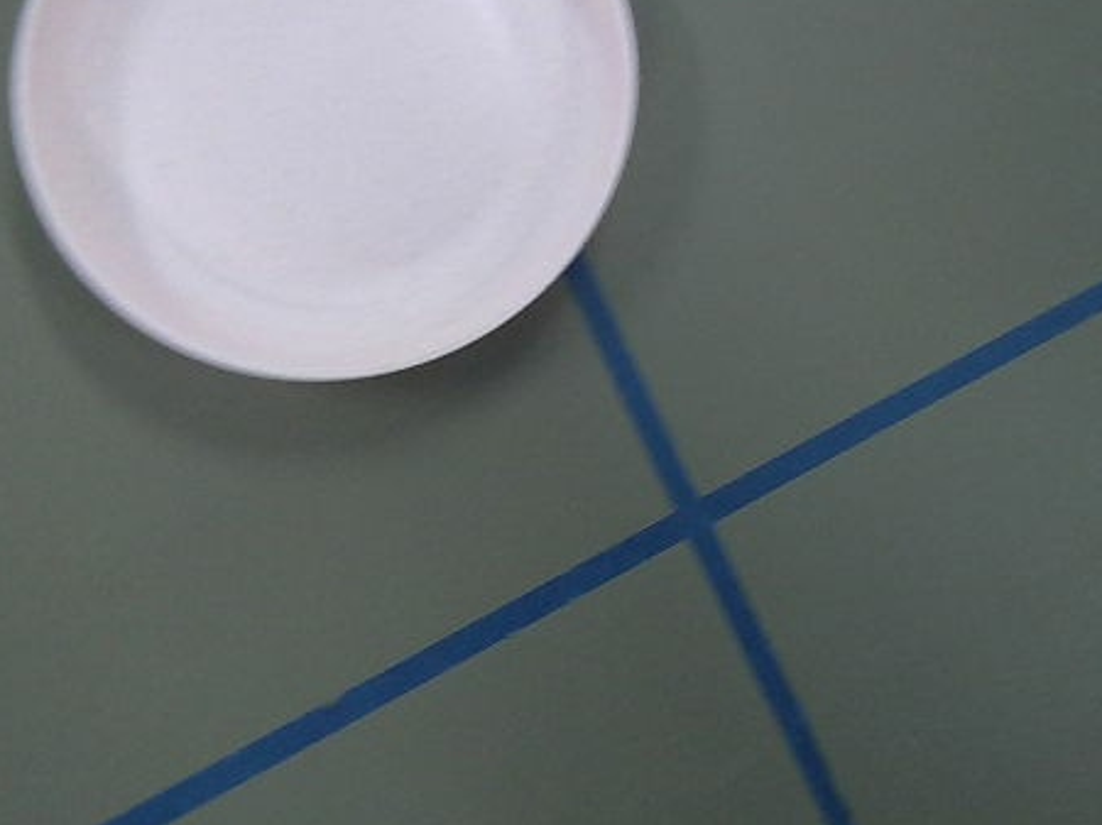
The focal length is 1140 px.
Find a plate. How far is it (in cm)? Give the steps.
Pixel: (324, 52)
Endpoints: (11, 83), (635, 83)
Apparent span = 635 − 11 = 624 px
True span ≈ 20.8 cm
Distance from the camera = focal length × true span ÷ apparent span = 1140 × 20.8 ÷ 624 = 38.0 cm
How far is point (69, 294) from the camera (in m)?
0.387
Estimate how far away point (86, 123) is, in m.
0.379
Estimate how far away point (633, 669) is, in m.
0.394
